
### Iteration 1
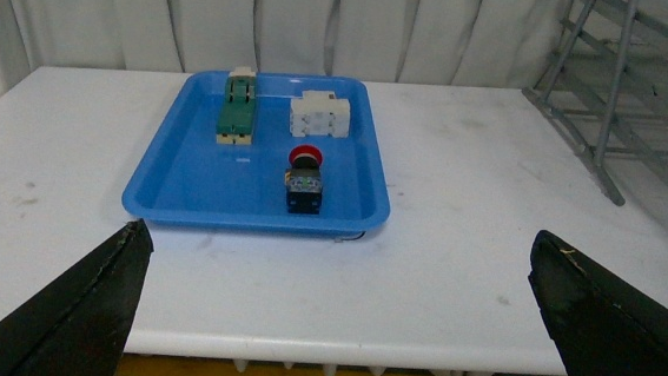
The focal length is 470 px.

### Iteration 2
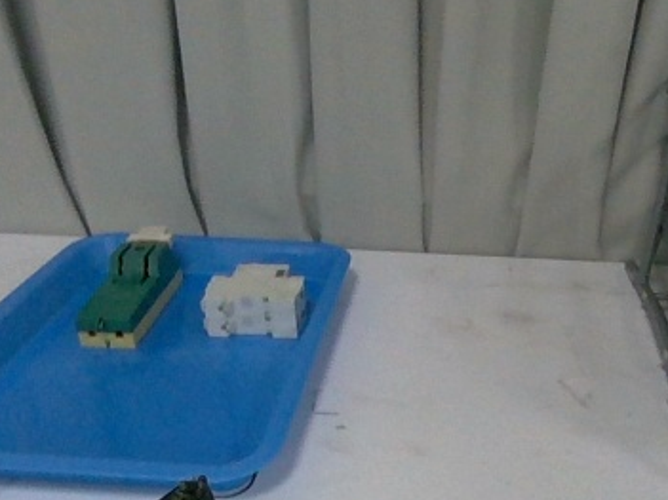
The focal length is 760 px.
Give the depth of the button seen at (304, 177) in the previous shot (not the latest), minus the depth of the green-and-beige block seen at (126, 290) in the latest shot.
-15.4 centimeters.
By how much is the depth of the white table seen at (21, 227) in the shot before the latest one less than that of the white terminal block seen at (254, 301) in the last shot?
15.2 centimeters.
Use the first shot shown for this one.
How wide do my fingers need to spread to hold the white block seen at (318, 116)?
Approximately 7.4 centimeters.
